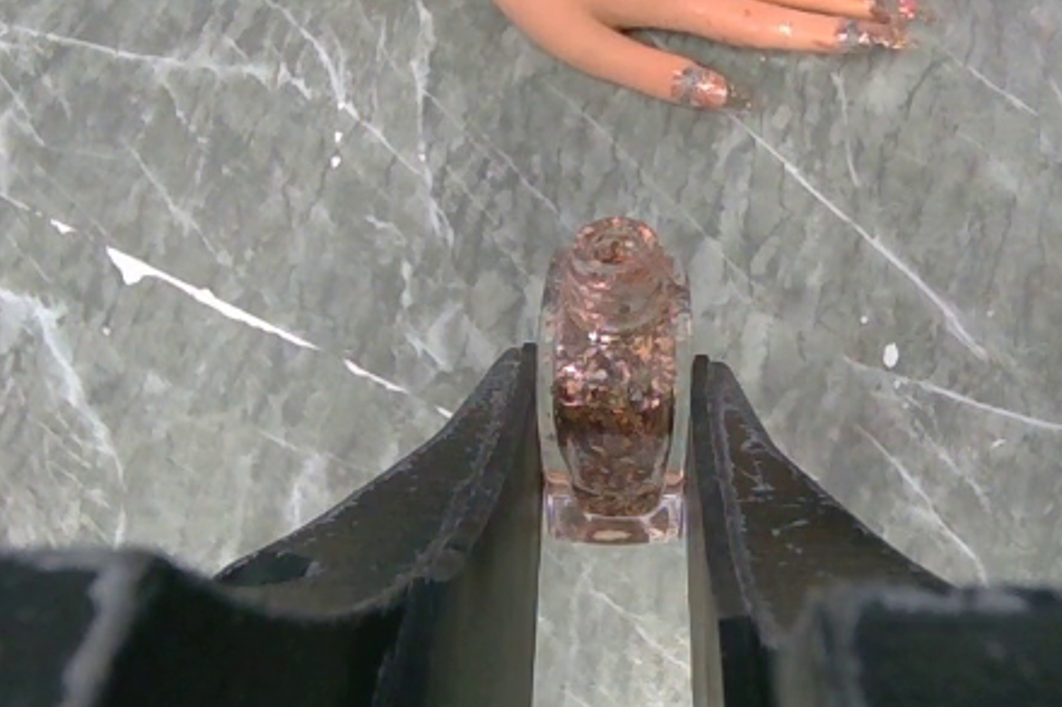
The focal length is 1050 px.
Q1. Verify: width of the small glittery brown bottle at column 611, row 322 > 0.03 meters?
A1. no

Q2. distance camera the small glittery brown bottle at column 611, row 322
A2. From the lens, the small glittery brown bottle at column 611, row 322 is about 0.134 meters away.

Q3. I'm curious how long the small glittery brown bottle at column 611, row 322 is.
A3. The estimated length of the small glittery brown bottle at column 611, row 322 is 0.046 meters.

